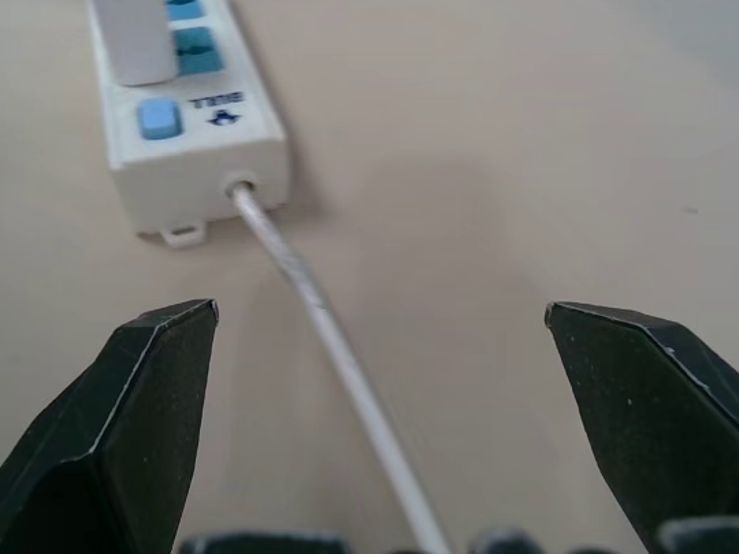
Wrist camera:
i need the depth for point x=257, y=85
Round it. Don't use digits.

Nineteen centimetres.

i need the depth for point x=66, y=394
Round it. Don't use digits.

Six centimetres.

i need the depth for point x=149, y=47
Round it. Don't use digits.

Eighteen centimetres.

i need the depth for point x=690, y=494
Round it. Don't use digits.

Seven centimetres.

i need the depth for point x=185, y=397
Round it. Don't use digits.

Eight centimetres.

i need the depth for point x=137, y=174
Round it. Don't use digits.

Sixteen centimetres.

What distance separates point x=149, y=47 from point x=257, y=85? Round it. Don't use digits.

Four centimetres.

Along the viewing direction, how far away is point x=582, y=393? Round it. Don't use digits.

Ten centimetres.

